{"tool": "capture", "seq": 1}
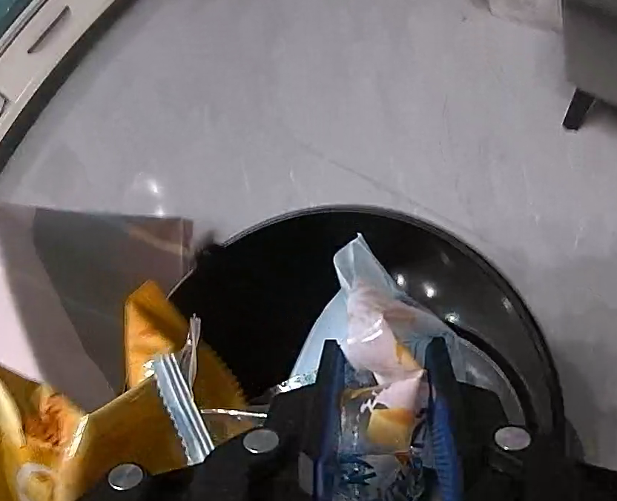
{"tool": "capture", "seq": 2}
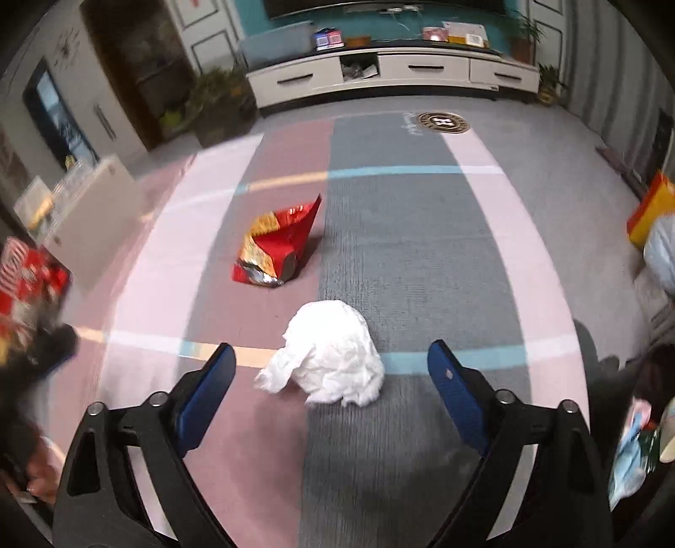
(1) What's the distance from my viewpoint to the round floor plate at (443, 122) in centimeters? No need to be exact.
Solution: 32
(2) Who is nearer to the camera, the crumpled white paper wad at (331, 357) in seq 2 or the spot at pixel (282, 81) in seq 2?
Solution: crumpled white paper wad at (331, 357) in seq 2
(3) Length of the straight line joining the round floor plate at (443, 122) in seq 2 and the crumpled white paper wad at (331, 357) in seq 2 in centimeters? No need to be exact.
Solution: 37
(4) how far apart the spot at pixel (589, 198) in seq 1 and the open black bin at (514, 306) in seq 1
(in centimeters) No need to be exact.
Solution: 51
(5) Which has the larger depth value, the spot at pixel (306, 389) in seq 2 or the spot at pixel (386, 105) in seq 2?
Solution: spot at pixel (386, 105) in seq 2
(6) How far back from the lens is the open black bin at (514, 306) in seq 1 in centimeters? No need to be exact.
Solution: 17
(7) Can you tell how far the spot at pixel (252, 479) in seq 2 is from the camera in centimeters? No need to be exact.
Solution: 13
